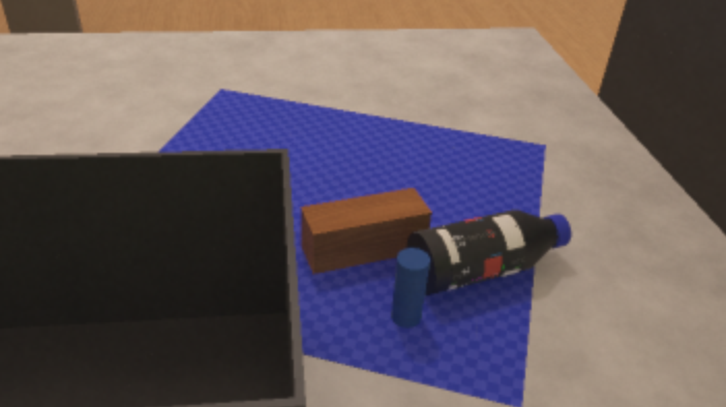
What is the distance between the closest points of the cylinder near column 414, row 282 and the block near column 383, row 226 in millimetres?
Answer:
approximately 58 millimetres
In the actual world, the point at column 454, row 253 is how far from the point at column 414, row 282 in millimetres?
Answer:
approximately 52 millimetres
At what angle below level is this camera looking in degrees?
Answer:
approximately 36°
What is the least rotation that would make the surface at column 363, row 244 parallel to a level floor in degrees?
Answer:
approximately 90°
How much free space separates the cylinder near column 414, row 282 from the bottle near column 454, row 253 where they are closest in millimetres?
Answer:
approximately 12 millimetres
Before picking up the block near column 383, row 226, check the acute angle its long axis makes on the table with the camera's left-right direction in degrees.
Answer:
approximately 20°
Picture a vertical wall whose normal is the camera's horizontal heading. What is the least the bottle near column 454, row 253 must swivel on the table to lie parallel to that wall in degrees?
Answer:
approximately 22°
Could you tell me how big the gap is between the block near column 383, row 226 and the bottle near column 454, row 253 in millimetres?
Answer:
approximately 13 millimetres
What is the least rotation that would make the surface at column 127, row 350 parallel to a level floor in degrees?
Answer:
approximately 0°
